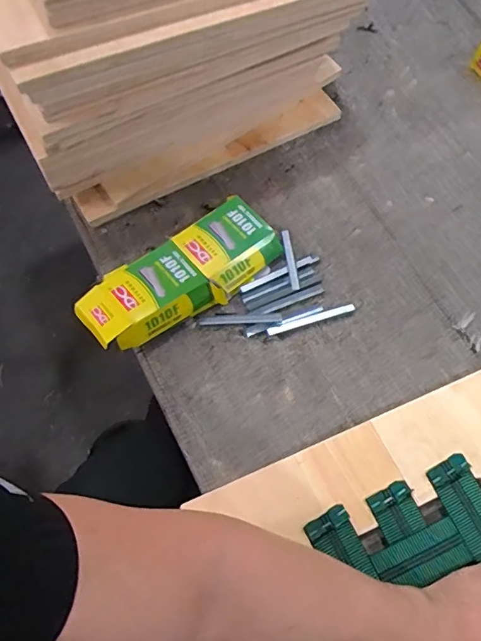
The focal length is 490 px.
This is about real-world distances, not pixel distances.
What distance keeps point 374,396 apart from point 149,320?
27.5cm

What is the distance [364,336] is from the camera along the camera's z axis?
60.5 cm

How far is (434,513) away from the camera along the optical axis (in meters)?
0.518

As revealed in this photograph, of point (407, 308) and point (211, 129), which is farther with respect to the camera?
point (211, 129)

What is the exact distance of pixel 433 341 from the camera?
60.3 centimetres

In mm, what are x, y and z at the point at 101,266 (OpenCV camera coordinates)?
(-177, -69, 629)

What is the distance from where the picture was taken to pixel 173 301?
572 mm

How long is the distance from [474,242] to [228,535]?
1.666 ft

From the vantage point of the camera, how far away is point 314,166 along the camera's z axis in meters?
0.711

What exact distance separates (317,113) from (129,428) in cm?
52.0

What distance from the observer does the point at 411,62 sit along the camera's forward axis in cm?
80.1

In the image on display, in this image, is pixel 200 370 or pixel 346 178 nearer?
pixel 200 370

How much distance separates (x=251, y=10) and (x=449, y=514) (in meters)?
0.567

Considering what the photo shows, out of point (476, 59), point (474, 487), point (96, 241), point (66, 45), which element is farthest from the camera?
point (476, 59)

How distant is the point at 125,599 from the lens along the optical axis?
0.985 ft

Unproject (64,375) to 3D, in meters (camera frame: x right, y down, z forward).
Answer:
(-0.395, 0.124, 1.106)

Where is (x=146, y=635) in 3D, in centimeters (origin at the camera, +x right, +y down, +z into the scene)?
(-6.0, 20.3, 31.6)

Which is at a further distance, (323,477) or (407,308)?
(407,308)

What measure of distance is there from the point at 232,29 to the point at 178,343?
0.353 meters

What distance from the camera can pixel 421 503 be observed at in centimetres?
51.5

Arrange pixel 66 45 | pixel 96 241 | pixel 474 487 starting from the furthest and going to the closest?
pixel 96 241, pixel 474 487, pixel 66 45

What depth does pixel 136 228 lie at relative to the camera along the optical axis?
0.658 m

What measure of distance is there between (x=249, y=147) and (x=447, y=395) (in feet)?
1.390
